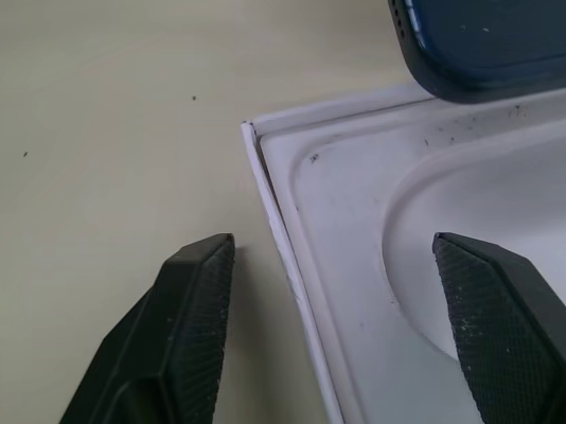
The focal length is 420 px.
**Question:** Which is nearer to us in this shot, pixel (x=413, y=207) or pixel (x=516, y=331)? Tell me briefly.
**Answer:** pixel (x=516, y=331)

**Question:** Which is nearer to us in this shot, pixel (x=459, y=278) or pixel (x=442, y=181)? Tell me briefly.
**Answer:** pixel (x=459, y=278)

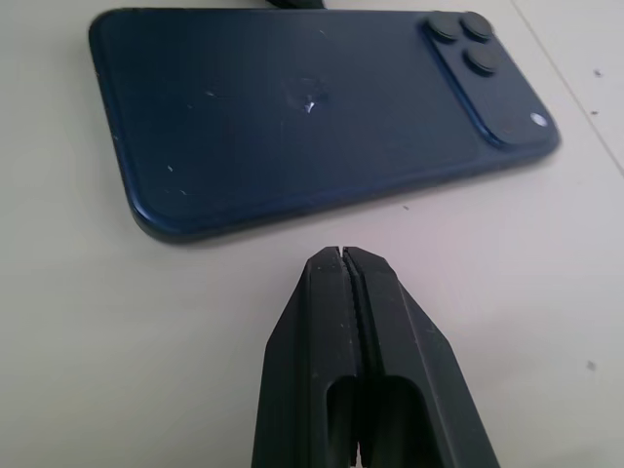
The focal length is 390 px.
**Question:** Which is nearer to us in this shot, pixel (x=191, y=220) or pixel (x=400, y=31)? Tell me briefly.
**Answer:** pixel (x=191, y=220)

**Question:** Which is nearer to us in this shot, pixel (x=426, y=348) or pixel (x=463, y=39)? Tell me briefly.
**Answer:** pixel (x=426, y=348)

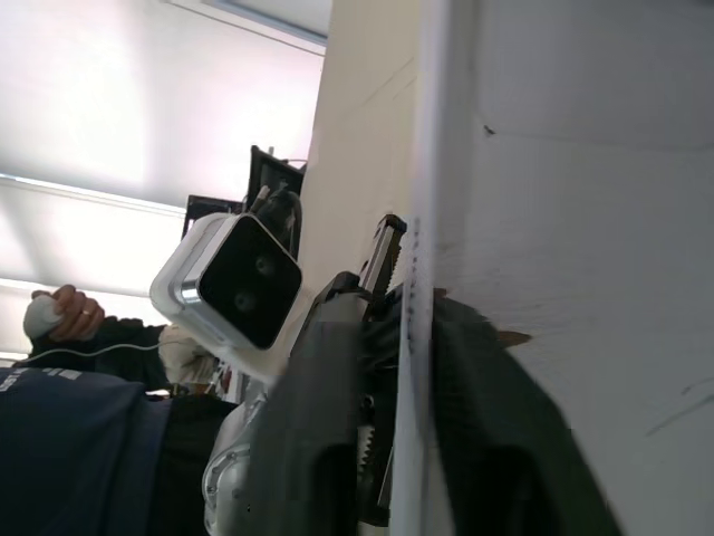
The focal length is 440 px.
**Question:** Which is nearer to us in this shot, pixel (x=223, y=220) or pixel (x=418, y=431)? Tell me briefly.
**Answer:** pixel (x=418, y=431)

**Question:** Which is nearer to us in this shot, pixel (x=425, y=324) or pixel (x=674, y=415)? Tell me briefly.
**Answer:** pixel (x=425, y=324)

